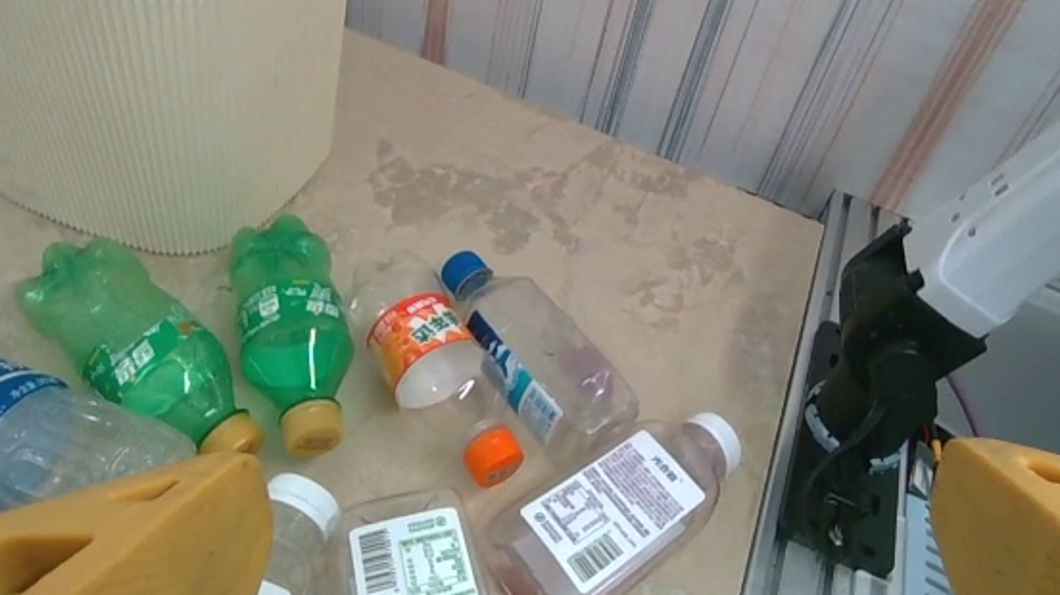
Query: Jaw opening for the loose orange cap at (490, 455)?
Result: ~3.0 cm
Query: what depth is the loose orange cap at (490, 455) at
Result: ~40.0 cm
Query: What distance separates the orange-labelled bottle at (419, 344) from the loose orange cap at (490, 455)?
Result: ~7.6 cm
